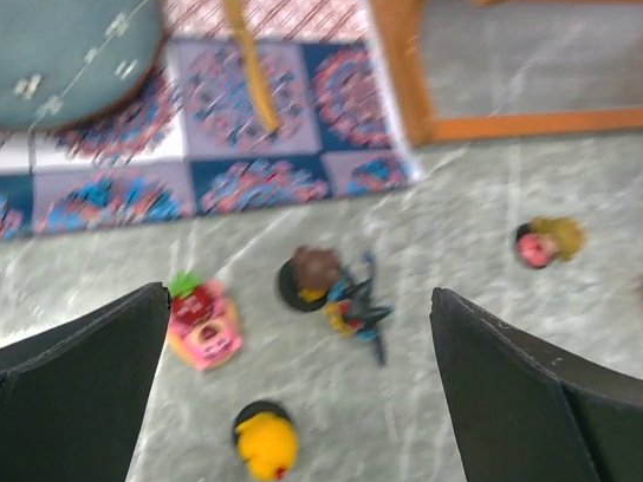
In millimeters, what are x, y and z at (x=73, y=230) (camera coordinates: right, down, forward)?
(-186, -8, 344)

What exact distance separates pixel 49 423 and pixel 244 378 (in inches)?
10.86

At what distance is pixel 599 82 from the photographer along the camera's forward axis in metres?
0.54

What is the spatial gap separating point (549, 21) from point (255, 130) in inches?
15.44

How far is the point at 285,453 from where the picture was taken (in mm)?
290

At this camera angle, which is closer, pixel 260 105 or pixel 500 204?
pixel 260 105

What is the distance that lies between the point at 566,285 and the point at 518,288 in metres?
0.06

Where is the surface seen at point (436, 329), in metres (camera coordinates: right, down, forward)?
(0.035, 0.027, 0.140)

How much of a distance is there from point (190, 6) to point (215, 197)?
0.630 feet

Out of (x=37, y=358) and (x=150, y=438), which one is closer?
(x=37, y=358)

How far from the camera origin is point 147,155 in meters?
0.37

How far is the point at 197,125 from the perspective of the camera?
39.2 centimetres

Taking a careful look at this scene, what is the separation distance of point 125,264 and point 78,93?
0.460ft

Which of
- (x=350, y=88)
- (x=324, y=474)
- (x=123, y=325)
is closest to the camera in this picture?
(x=123, y=325)

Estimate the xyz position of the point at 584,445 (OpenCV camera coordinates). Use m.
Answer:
(0.036, 0.028, 0.063)

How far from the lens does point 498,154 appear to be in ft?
1.55

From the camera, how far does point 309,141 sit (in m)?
0.42

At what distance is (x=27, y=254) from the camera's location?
33.4 cm

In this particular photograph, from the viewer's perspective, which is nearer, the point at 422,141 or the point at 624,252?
the point at 422,141

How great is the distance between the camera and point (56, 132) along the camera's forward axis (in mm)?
361

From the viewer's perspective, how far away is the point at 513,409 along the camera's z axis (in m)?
0.09

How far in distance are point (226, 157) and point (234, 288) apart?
11.1 centimetres

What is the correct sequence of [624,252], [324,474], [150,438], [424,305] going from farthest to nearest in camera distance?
[624,252] > [424,305] > [324,474] > [150,438]
